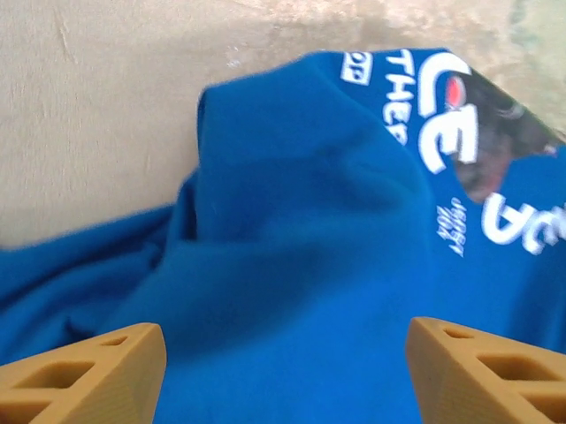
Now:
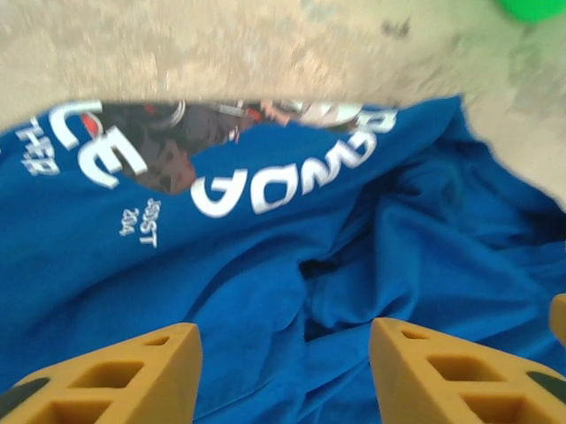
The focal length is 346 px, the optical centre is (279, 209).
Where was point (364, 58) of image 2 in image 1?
[543, 105]
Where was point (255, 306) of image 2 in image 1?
hidden
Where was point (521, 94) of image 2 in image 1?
out of view
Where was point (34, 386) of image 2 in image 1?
on the gripper
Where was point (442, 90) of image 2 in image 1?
out of view
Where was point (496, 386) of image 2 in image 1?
on the gripper
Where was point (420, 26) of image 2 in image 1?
out of view
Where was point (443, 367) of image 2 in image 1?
on the gripper
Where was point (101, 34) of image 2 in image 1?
out of view
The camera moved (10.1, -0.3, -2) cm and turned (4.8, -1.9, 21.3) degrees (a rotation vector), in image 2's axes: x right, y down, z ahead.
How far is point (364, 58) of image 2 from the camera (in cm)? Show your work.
Same point in image 1: (543, 105)
Lens distortion: small
With the camera's turn undone = (543, 105) rotated by (-4.8, 1.9, -21.3) degrees = (502, 44)
Disparity in x = 502 - 364 = 138 px
Pixels from centre = 502 - 279 = 223 px
Depth = (focal length * move right - pixels from centre * move ahead) / disparity = (346 * 10.1 - 223 * (-2)) / 138 = (3494.6 - (-446)) / 138 = 3940.6 / 138 = 28.6 cm
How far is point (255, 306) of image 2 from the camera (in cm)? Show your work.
Same point in image 1: hidden, so can't triangulate
Depth ≈ 17.6 cm
